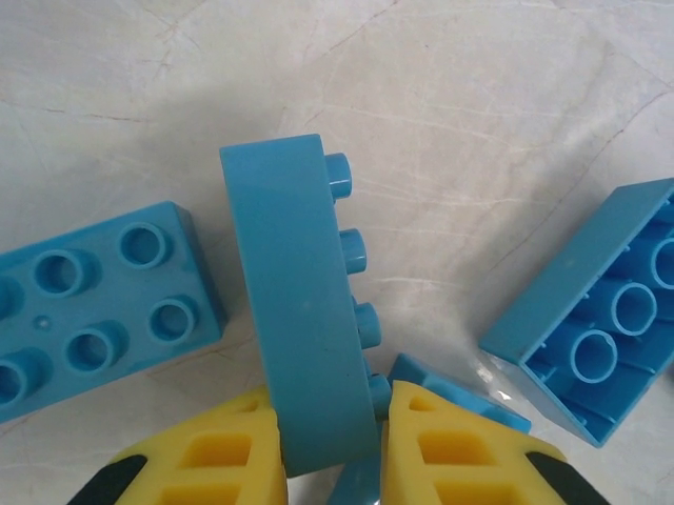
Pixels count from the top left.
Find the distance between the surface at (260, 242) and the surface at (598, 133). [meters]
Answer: 0.112 meters
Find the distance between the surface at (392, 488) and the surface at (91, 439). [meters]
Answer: 0.083 meters
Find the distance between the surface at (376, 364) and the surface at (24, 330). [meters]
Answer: 0.081 meters
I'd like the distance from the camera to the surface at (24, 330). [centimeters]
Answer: 8.0 centimeters
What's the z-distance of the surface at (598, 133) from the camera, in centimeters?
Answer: 12.4 centimeters
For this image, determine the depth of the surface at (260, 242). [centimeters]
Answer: 7.4 centimeters
